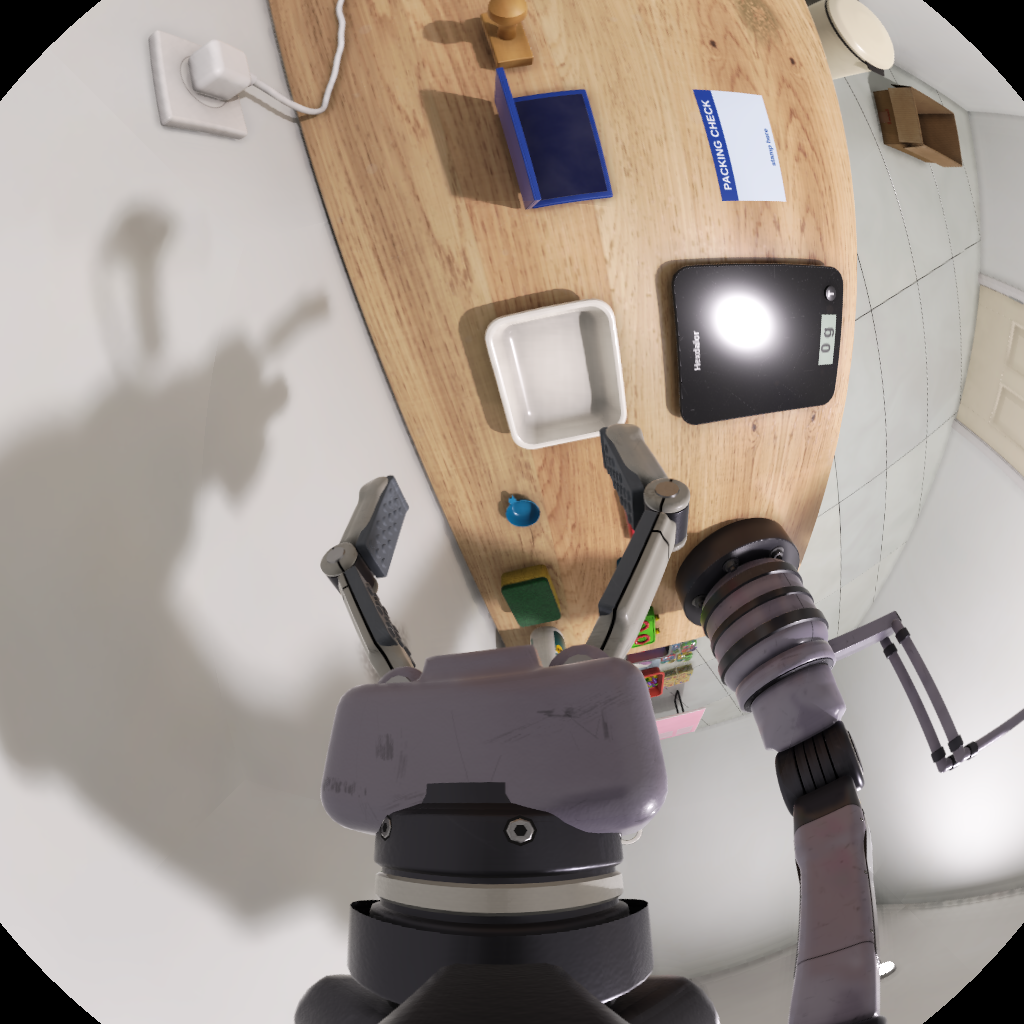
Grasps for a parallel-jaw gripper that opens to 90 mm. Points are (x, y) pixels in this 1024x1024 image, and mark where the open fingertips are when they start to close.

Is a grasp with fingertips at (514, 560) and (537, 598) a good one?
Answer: No

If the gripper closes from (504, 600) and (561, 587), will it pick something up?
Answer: Yes

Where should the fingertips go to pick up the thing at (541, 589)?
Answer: [[498, 589], [556, 571]]

